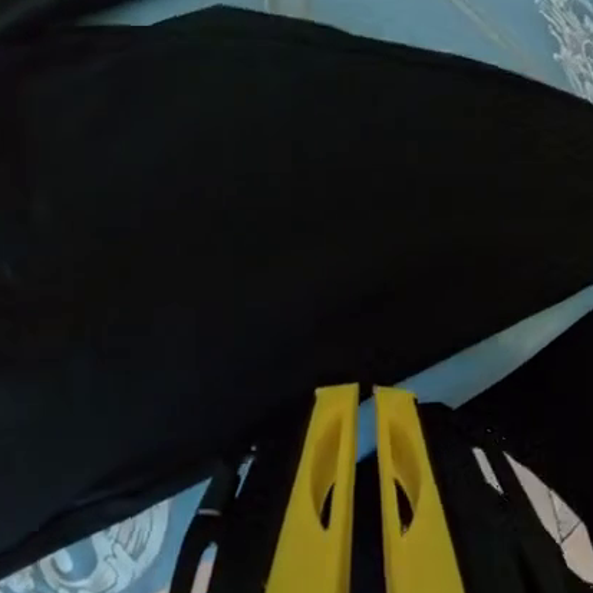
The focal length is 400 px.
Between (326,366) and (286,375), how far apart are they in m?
0.021

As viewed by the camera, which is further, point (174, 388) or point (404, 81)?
point (404, 81)

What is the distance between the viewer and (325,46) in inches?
10.08

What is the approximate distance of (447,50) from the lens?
308 mm

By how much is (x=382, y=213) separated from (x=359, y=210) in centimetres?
1.5

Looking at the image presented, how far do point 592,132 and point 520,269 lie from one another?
237 mm

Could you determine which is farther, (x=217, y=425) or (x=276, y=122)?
(x=276, y=122)

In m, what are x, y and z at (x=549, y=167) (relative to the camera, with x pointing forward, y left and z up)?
(0.304, -0.209, 0.124)

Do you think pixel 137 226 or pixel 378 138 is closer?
pixel 137 226

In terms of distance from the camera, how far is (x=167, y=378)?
0.583 ft

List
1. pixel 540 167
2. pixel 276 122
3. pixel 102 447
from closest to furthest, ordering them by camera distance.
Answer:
pixel 102 447
pixel 276 122
pixel 540 167

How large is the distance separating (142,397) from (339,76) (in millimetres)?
224

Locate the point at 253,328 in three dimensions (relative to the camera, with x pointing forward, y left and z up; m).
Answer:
(0.195, 0.021, -0.015)

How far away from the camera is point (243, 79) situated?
9.01 inches

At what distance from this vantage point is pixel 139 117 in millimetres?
204

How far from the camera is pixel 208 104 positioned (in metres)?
0.218

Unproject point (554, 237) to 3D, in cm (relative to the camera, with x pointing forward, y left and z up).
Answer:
(28.0, -19.8, 5.7)

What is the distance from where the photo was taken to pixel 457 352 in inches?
9.15

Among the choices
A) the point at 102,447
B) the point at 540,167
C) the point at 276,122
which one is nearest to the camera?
the point at 102,447

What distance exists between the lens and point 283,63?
242mm

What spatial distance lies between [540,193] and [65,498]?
0.373 metres

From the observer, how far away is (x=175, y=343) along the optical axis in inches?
7.19

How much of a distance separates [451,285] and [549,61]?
0.343 m
